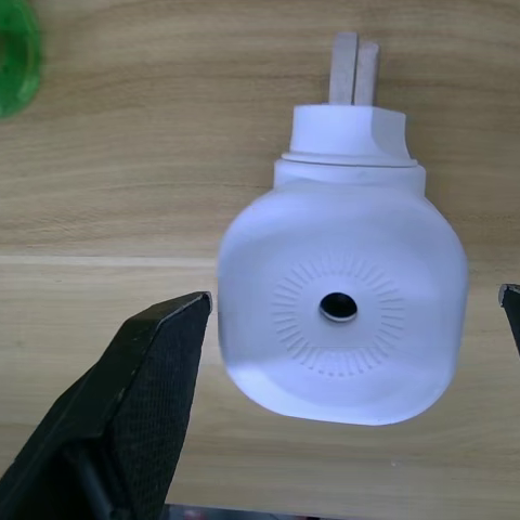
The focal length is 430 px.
Given the translucent green liquid bottle, is the mosquito repellent heater left or right of it in the image?
A: left
B: right
=> B
Does the mosquito repellent heater measure under 91 mm across?
A: Yes
B: No
=> A
In the image, to move the translucent green liquid bottle to the mosquito repellent heater, is the direction down or up?
A: up
B: down
=> B
